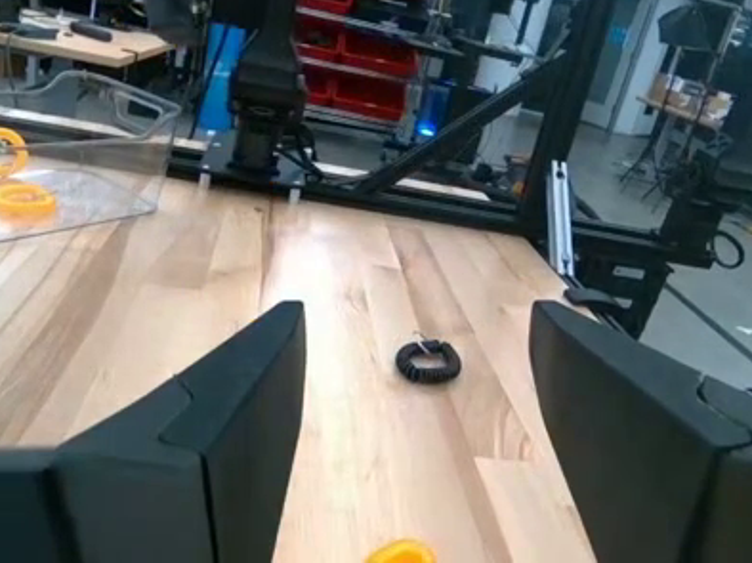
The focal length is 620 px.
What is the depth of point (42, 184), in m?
0.533
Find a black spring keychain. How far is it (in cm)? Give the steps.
Location: (422, 350)
Edges: (397, 353), (461, 371)
Span in the image = √((461 - 397)² + (371 - 353)²) = 66 px
True span ≈ 5.0 cm
Depth = focal length × true span / span in the image = 620 × 5.0 / 66 = 47.0 cm
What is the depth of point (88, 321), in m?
0.427
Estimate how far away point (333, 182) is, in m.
0.790
